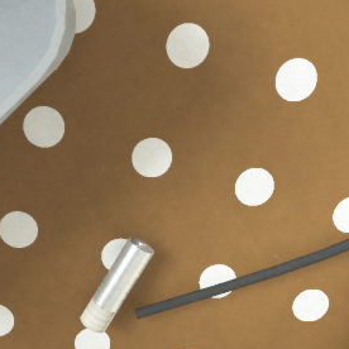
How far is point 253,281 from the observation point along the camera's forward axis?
0.27m

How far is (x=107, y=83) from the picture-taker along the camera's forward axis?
23.7 cm

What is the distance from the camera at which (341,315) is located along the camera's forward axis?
0.28m

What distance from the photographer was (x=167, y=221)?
0.843 feet

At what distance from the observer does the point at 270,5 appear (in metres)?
0.24

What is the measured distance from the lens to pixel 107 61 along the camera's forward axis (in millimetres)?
234

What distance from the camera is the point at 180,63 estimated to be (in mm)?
239

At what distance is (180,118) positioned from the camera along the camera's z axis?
245 mm

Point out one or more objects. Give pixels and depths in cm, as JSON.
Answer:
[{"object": "battery", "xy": [117, 285], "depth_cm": 24.6}]
